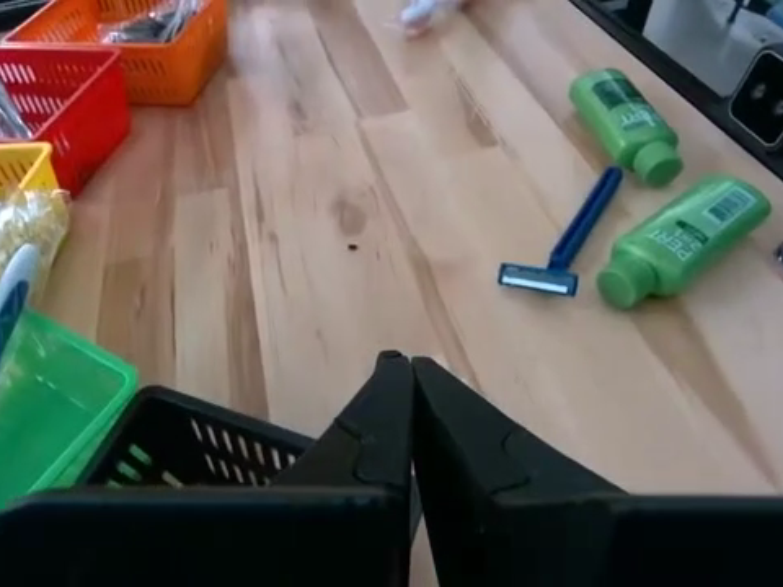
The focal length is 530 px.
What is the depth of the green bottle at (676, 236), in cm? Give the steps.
Actual span ≈ 3.7 cm
Edges: (659, 211), (700, 270)
Span in pixels = √((700 - 659)² + (270 - 211)²) = 72 px
Distance from the camera = focal length · actual span / span in pixels = 530 · 3.7 / 72 = 27.2 cm
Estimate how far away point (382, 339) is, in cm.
27.5
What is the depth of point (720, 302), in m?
0.268
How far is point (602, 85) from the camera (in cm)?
35.5
